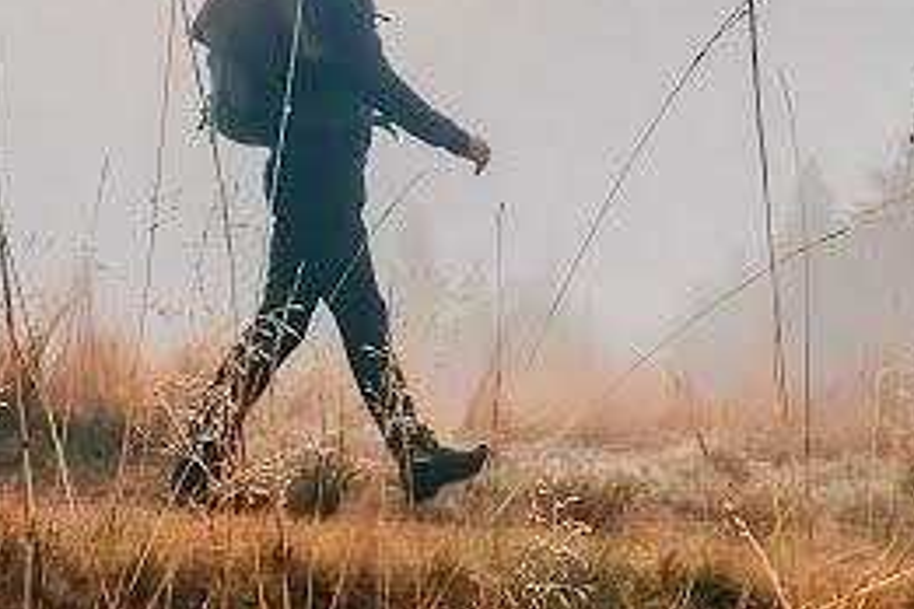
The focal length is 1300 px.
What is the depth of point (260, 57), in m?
3.583
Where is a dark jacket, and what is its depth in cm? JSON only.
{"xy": [355, 64], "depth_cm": 362.1}
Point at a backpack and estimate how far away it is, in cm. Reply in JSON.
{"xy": [253, 36], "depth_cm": 356.8}
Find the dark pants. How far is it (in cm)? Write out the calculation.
Position in the image: (313, 281)
Edge pixels: (232, 442), (334, 141)
Span in pixels = √((334 − 232)² + (442 − 141)²) = 318 px
True span ≈ 86.1 cm
Depth = focal length × true span ÷ span in pixels = 1300 × 86.1 ÷ 318 = 352.0 cm
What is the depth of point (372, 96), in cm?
364.7
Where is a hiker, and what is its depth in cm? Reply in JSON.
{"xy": [327, 187], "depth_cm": 358.9}
